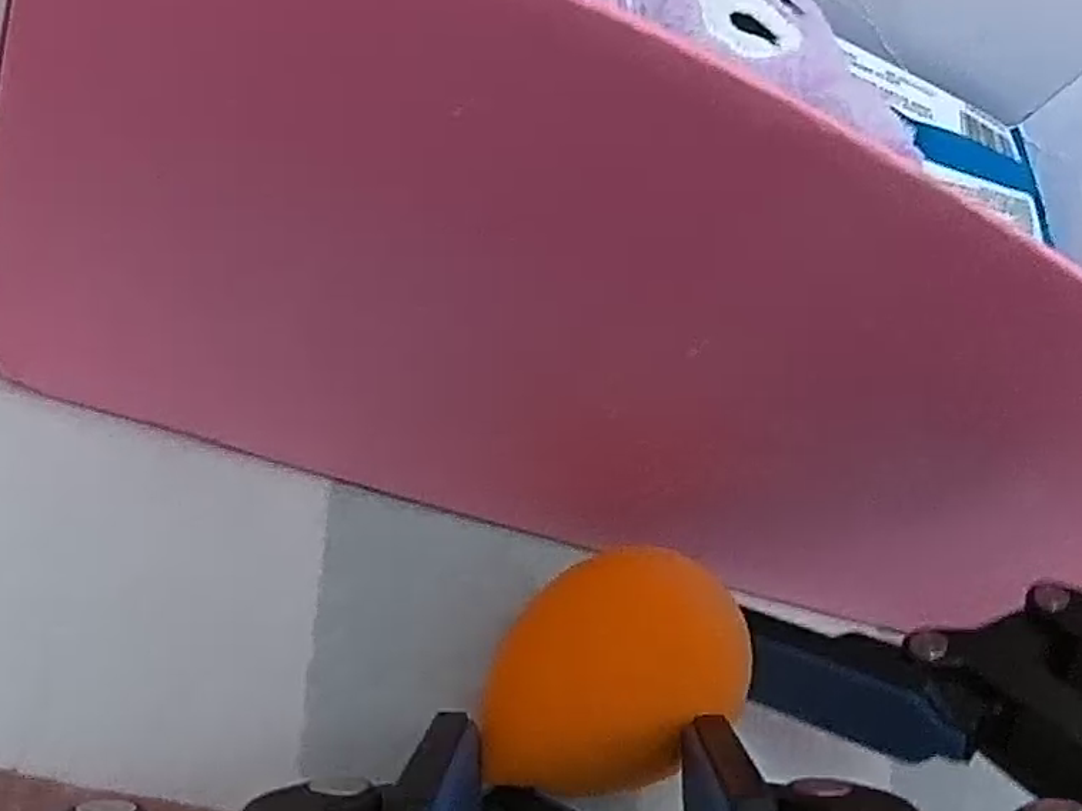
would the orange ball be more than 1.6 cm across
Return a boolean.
true

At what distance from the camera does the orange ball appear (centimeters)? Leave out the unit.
15.2

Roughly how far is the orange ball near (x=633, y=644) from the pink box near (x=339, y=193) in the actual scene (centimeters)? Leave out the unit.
7.5

